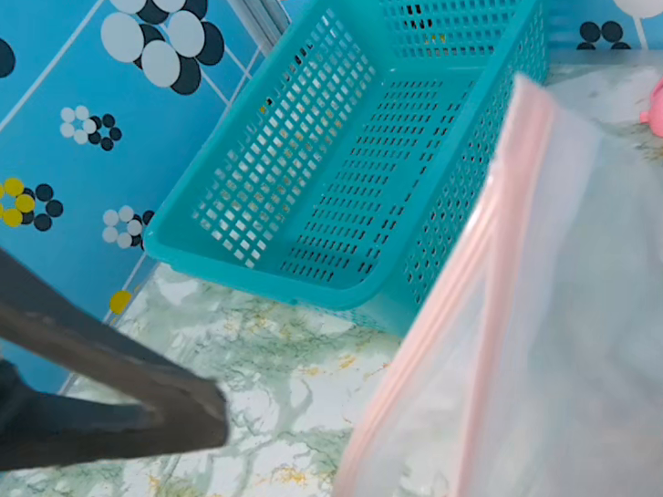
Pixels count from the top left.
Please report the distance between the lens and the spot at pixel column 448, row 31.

62.1 centimetres

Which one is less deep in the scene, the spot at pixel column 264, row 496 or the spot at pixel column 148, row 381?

the spot at pixel column 148, row 381

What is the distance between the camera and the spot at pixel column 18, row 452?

15.2 centimetres

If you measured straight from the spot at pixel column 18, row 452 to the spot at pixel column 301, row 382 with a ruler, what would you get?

34.7 centimetres

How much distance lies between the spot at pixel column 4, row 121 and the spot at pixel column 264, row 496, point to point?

44.2 centimetres

